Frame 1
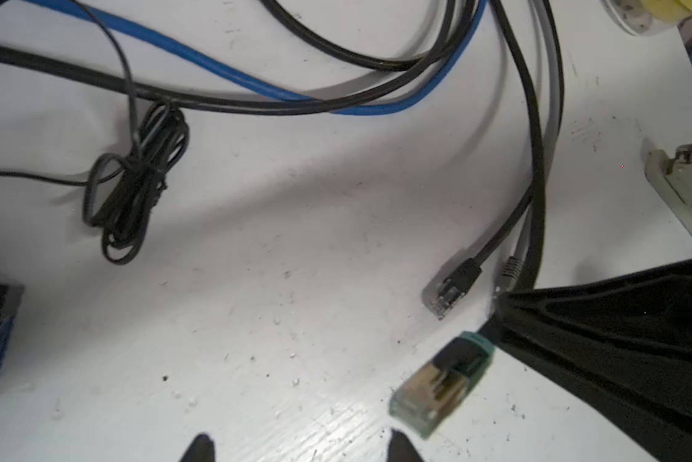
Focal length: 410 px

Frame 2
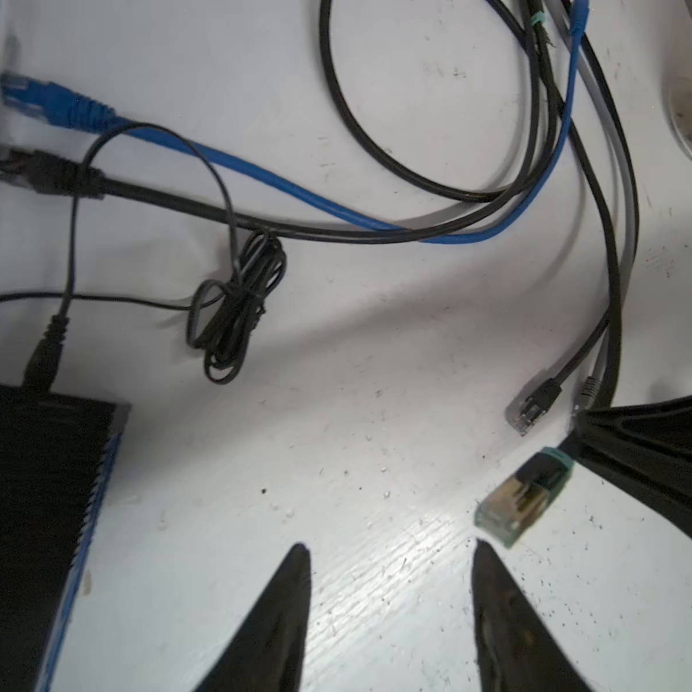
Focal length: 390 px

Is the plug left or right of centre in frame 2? right
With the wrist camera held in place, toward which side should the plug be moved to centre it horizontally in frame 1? left
